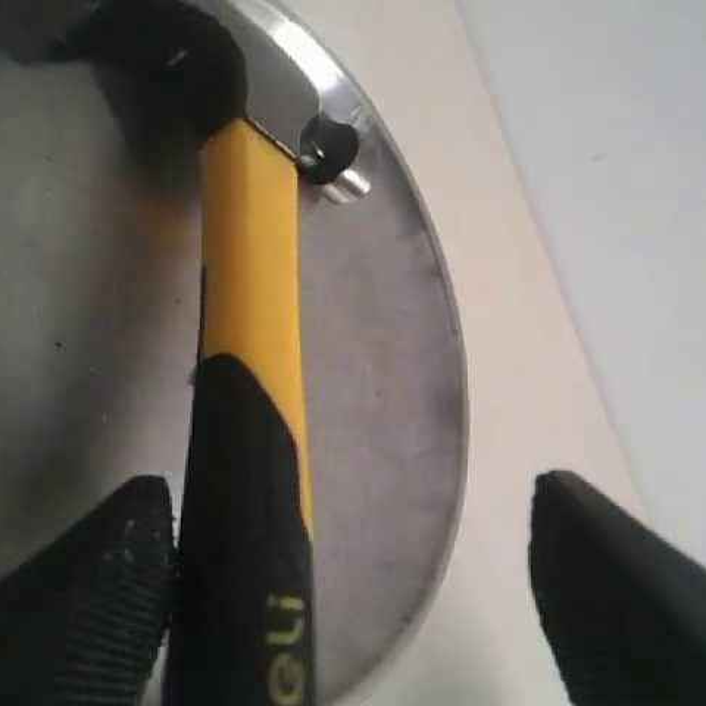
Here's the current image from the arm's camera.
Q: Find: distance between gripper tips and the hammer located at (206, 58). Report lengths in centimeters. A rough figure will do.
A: 12
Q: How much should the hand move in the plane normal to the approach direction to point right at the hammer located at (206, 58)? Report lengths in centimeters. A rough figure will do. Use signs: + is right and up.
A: [-3, 7]
